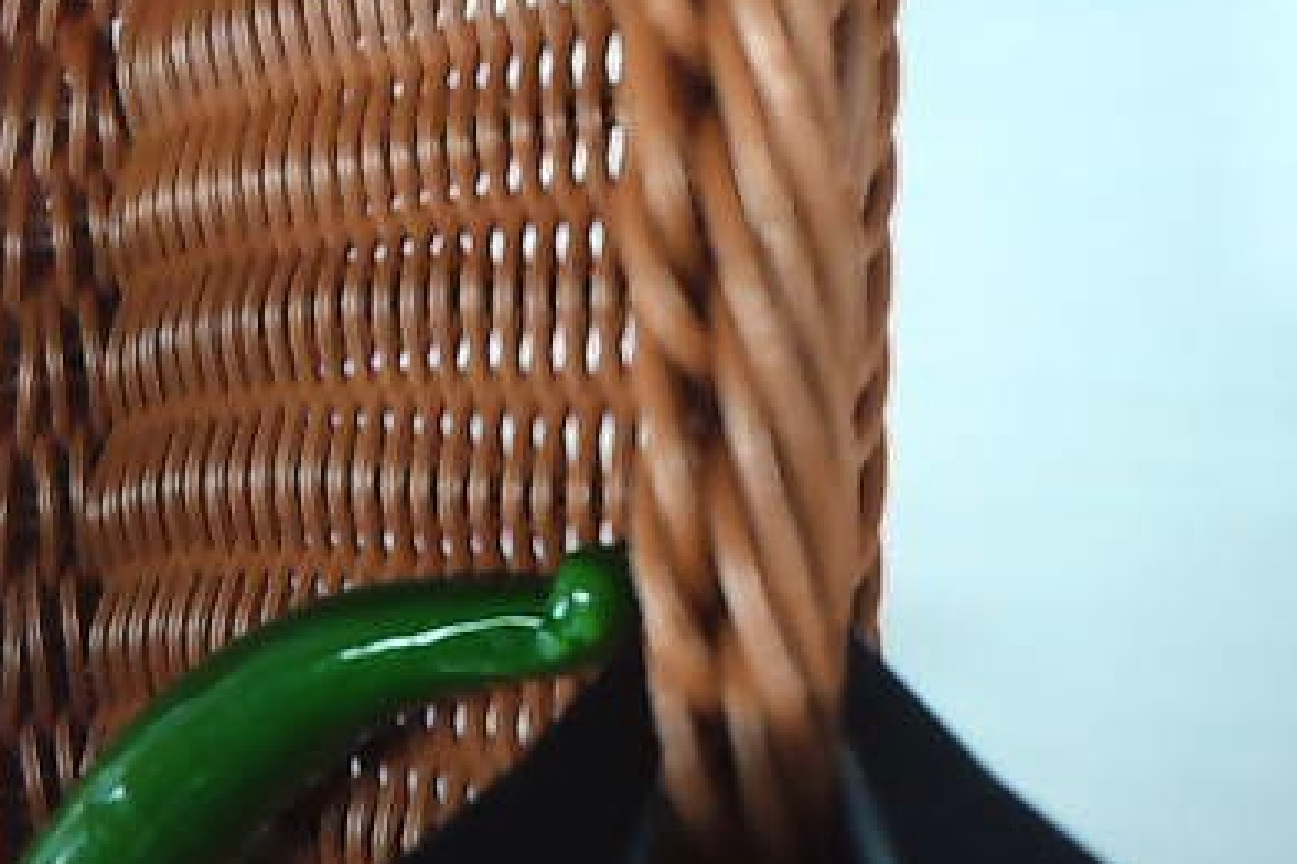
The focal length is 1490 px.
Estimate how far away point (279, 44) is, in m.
0.228
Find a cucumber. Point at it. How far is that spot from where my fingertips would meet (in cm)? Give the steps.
Where the fingertips would meet: at (756, 708), depth ≈ 12.3 cm
Cucumber: at (272, 733), depth ≈ 17.3 cm
Ahead = object depth - fingertip depth = 17.3 - 12.3 = 5.0 cm
Right of the fingertips ≈ -5.5 cm
Down from the fingertips ≈ 1.5 cm
Total distance = √(ahead² + right² + down²) = √(5.0² + (-5.5)² + 1.5²) = 7.6 cm
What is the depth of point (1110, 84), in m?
0.341
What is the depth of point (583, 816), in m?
0.090
